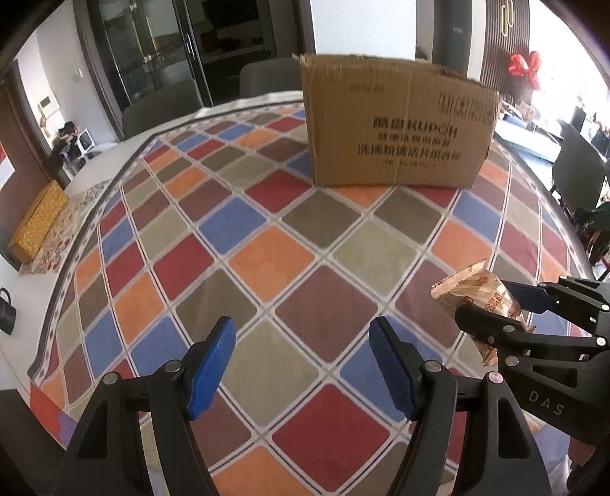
- depth of the chequered tablecloth @ column 266, row 263
A: 8.9 inches
B: 19.3 inches
C: 42.1 inches
D: 4.1 inches
- A
- Let me know the depth of pixel column 166, row 274.
A: 4.2 inches
B: 9.1 inches
C: 42.6 inches
D: 19.7 inches
- B
- depth from camera for the brown cardboard box @ column 396, row 126
A: 12.8 inches
B: 34.7 inches
C: 21.1 inches
D: 7.7 inches
- D
- Work out whether pixel column 381, row 275 or pixel column 426, row 319 is the more distant one.
A: pixel column 381, row 275
B: pixel column 426, row 319
- A
- The brown cardboard box @ column 396, row 126 is how far from the chequered tablecloth @ column 266, row 263?
A: 7.6 inches
B: 10.7 inches
- A
- Say the depth of pixel column 443, row 233.
A: 19.3 inches
B: 8.8 inches
- B
- How much depth separates pixel column 236, row 217 from pixel column 184, row 142?
A: 6.6 inches
B: 11.9 inches
C: 3.7 inches
- A
